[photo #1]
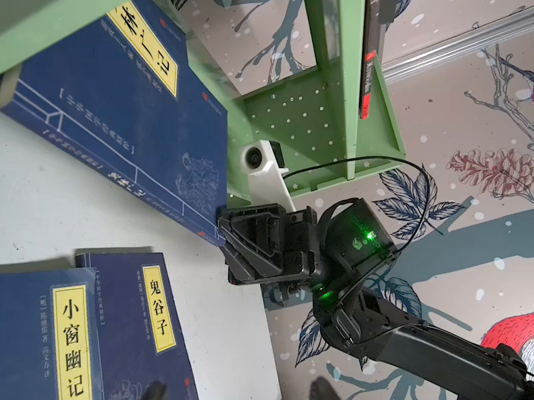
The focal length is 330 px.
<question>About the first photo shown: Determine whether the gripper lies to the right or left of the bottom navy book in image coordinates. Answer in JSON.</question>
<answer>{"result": "right"}</answer>
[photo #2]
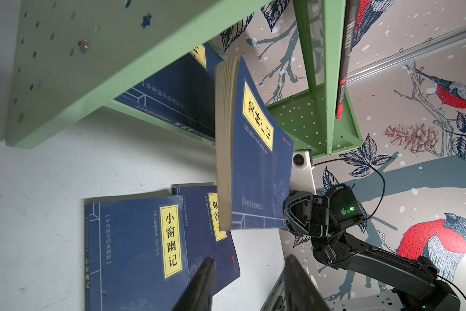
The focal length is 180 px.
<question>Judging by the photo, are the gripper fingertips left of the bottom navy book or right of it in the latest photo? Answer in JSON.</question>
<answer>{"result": "right"}</answer>
